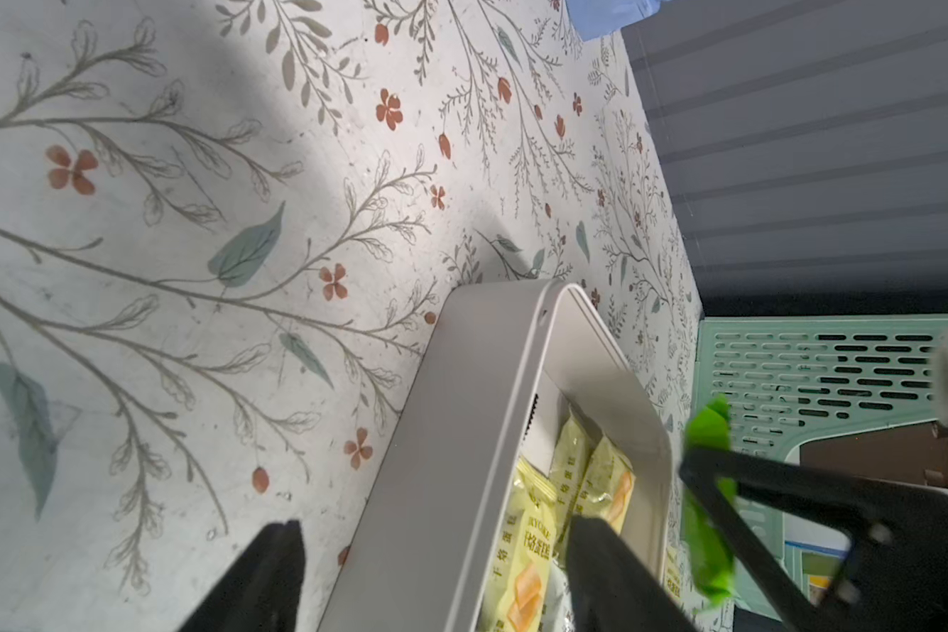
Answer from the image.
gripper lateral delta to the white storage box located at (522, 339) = Right 3.9 cm
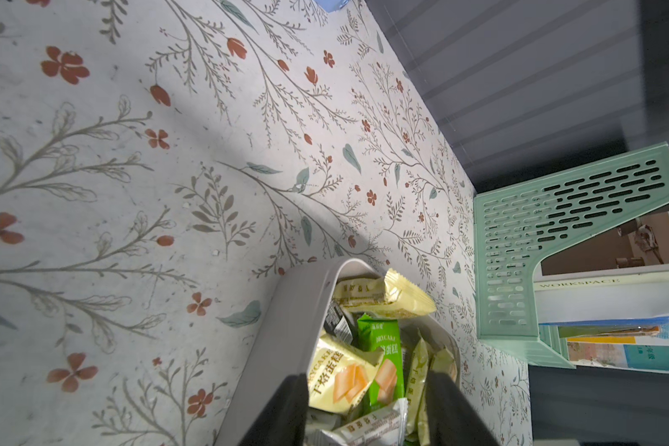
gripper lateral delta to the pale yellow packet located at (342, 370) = Left 1.3 cm
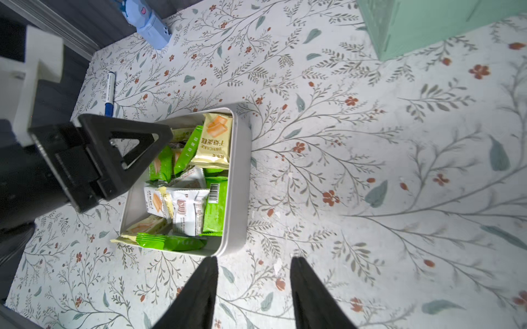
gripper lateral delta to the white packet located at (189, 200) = Left 8.7 cm
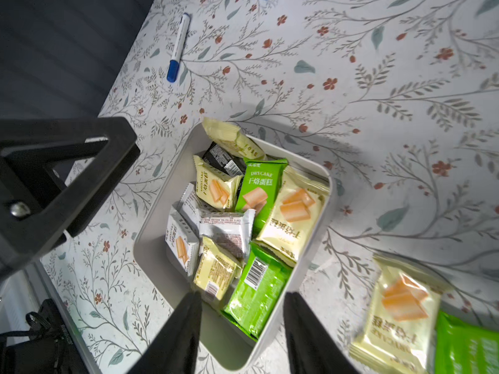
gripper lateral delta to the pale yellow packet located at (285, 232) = Right 3.9 cm
